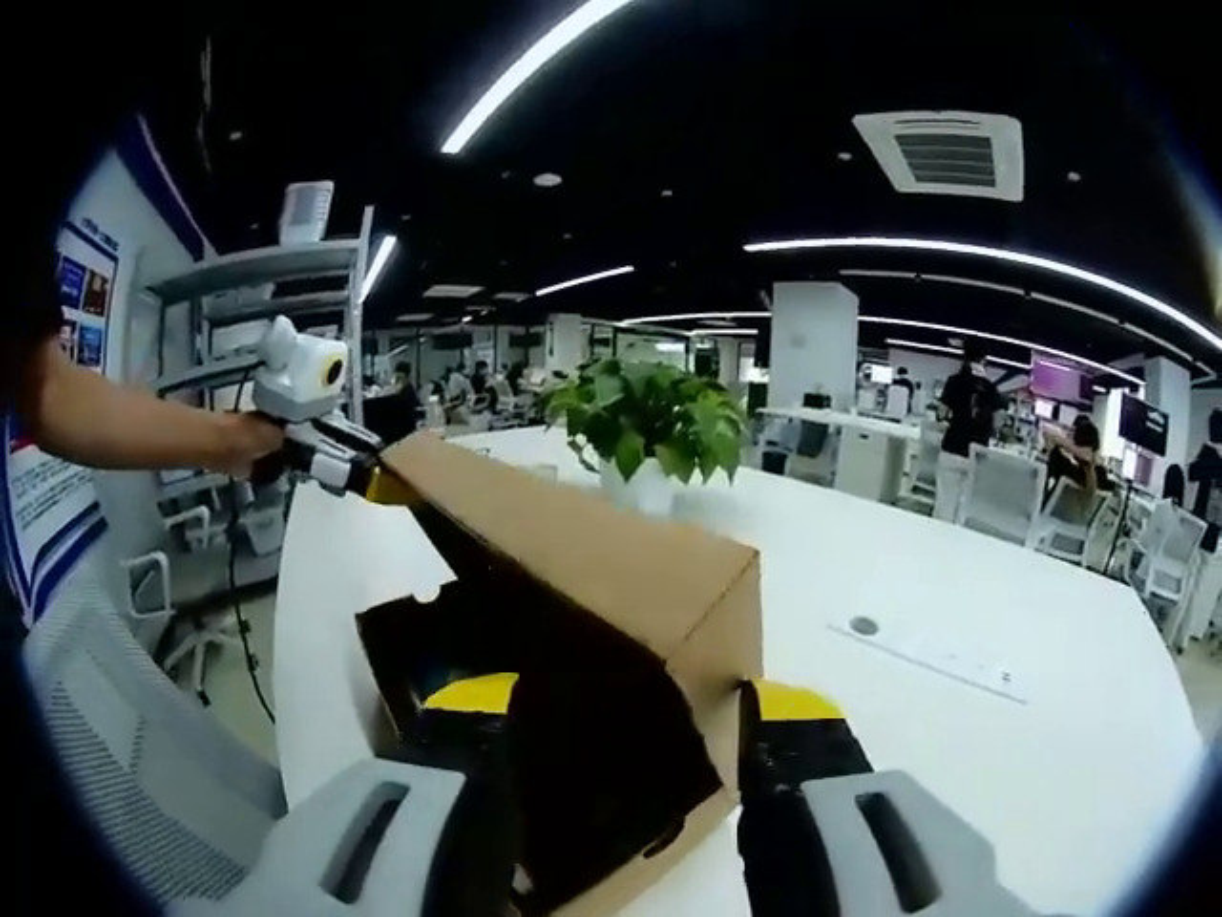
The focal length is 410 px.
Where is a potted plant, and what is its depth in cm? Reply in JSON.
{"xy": [659, 425], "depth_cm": 65.0}
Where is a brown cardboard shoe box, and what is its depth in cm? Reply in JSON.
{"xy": [621, 612], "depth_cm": 9.3}
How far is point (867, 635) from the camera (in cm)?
40.5
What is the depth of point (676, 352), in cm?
583.4
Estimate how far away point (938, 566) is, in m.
0.556
